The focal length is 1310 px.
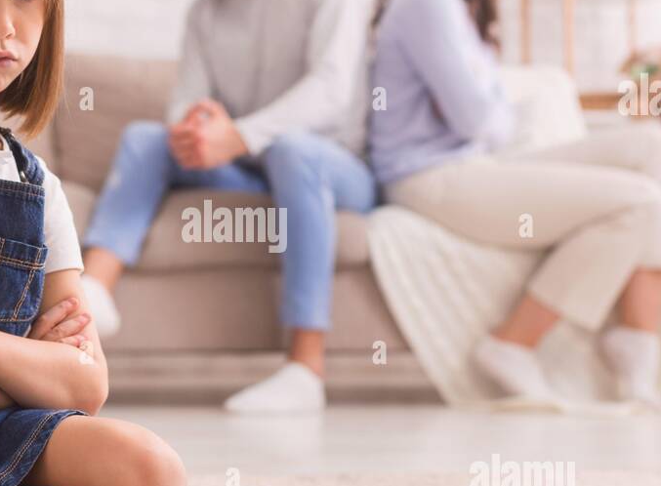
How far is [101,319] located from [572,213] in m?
0.92

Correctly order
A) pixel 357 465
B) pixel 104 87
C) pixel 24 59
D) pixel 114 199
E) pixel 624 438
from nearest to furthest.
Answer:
pixel 24 59 → pixel 357 465 → pixel 624 438 → pixel 114 199 → pixel 104 87

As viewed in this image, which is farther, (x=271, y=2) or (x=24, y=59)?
(x=271, y=2)

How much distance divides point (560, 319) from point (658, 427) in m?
0.43

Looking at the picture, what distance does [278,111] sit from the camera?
2.54m

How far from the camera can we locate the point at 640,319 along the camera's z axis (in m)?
2.54

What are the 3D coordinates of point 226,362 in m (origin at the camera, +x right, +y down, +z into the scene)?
(-0.25, 0.28, 3.08)

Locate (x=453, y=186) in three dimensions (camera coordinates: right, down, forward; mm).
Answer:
(240, -110, 2598)

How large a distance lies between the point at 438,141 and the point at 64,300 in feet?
5.67

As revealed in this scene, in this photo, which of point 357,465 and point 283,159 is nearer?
point 357,465

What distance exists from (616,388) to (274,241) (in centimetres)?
73

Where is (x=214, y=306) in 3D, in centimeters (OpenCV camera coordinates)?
(-23, 12, 254)

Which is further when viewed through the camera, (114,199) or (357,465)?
(114,199)

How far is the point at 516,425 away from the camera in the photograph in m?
2.20

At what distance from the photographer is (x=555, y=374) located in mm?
2593

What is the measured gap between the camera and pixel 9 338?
0.92m

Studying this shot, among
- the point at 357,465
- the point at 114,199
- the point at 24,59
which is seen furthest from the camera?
the point at 114,199

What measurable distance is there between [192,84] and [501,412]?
0.91 meters

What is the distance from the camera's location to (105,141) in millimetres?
2924

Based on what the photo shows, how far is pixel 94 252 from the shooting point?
2.41 m

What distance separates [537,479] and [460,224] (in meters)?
1.09

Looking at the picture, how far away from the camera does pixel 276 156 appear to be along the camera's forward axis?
2.48m

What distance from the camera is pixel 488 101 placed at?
8.65ft
